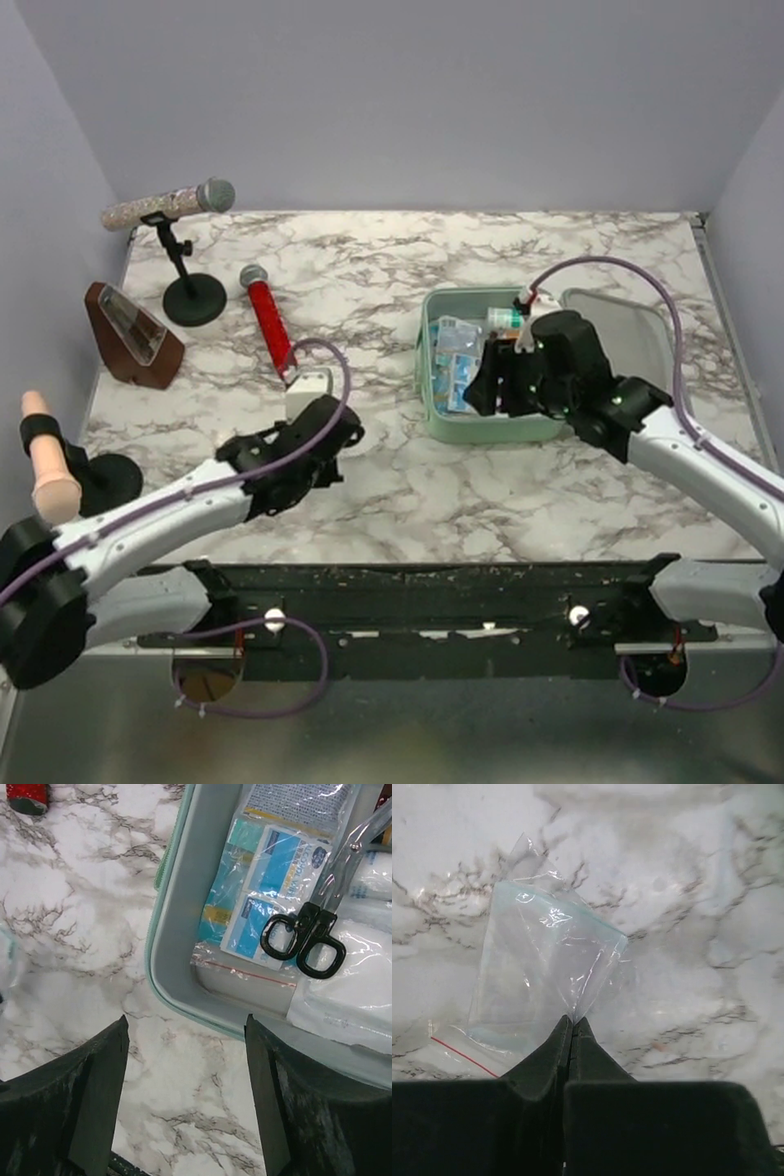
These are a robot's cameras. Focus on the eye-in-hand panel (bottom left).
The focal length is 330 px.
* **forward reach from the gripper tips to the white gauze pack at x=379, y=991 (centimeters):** 6
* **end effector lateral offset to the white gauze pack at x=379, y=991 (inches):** right by 5
